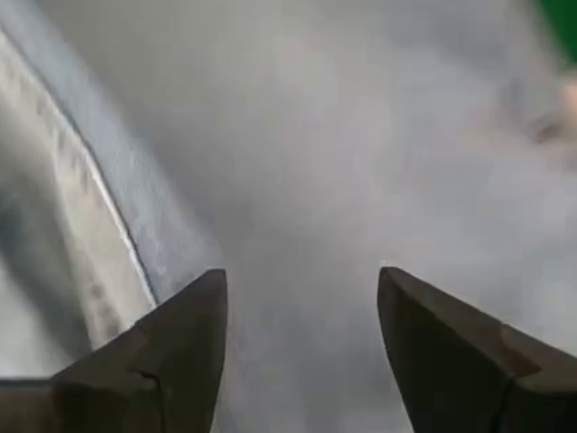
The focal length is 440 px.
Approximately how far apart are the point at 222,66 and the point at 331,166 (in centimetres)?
7.1

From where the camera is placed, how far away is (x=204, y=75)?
0.208 metres

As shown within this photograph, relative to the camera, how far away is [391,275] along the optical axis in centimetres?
10.0

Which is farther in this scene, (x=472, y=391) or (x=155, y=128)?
(x=155, y=128)

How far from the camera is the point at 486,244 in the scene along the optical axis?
0.698ft

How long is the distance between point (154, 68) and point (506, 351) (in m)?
0.192

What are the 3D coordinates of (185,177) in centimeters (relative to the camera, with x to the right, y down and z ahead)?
(-4.7, -1.8, 19.8)

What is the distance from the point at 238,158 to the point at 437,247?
0.333ft

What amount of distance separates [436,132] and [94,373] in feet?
0.639

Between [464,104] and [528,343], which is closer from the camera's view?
[528,343]

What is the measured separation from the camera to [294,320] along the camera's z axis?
196 millimetres

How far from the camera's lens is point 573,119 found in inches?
8.55

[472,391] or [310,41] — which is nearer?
[472,391]

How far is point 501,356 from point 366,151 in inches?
6.06

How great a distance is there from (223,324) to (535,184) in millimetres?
181

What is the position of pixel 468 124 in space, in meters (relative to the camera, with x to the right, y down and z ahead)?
(0.086, -0.044, 0.216)

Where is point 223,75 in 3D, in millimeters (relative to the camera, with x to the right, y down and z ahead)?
(-31, -67, 209)

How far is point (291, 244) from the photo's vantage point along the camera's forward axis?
0.200 m

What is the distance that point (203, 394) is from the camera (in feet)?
0.260

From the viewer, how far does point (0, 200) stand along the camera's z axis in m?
0.171

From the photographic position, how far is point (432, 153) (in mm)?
215
